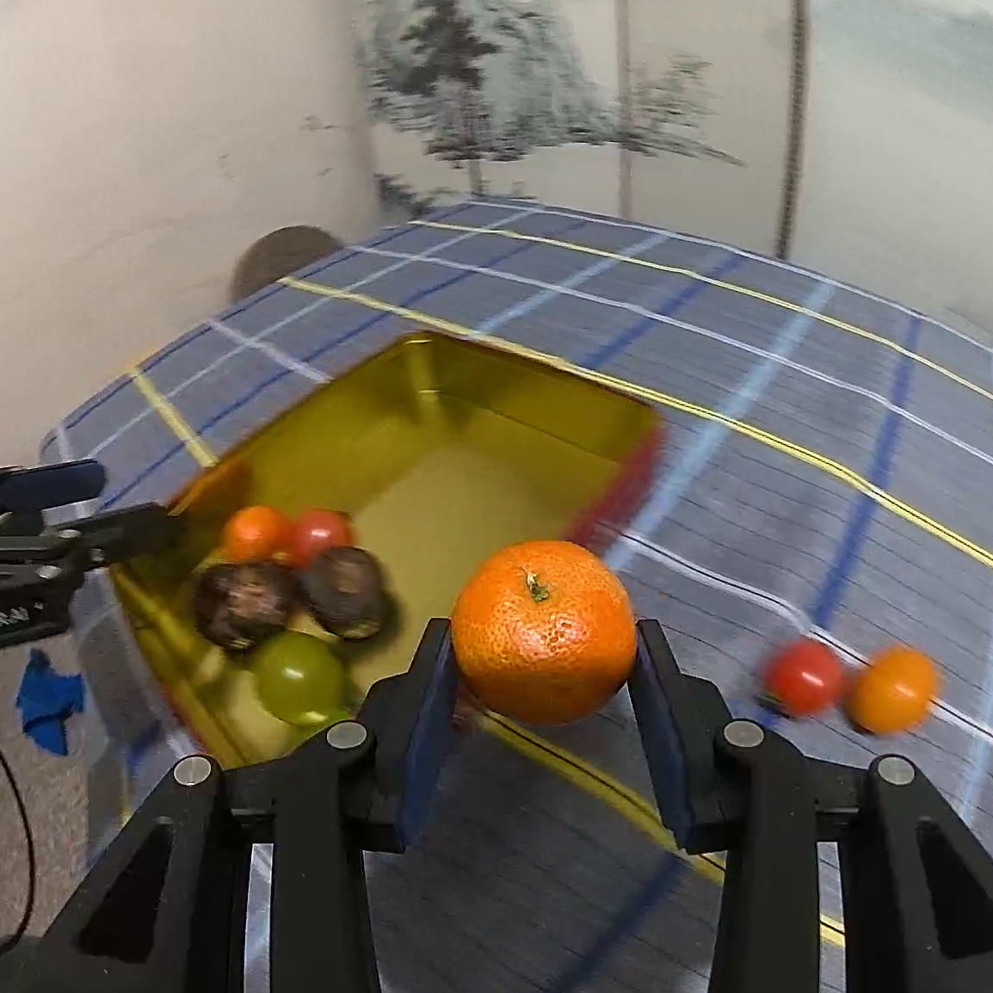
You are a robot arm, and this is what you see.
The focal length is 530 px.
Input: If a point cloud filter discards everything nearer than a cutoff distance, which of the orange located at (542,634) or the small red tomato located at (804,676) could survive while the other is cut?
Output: the small red tomato
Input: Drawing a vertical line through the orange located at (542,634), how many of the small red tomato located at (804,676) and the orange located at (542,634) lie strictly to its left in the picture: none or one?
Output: none
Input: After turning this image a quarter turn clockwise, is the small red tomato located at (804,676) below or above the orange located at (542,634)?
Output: below
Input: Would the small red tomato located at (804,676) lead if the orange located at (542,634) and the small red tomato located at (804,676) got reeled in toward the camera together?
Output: no
